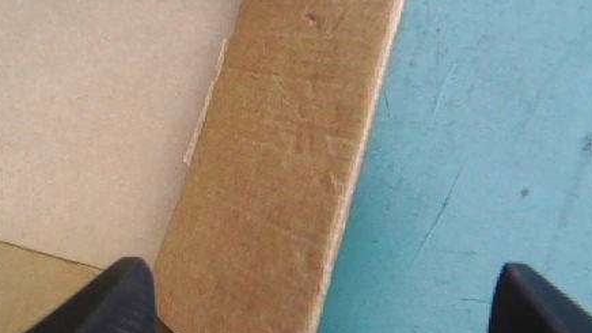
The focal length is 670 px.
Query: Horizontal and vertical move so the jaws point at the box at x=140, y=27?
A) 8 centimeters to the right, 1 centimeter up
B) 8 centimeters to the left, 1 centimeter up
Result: B
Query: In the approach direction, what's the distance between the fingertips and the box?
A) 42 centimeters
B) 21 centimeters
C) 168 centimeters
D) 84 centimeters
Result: B
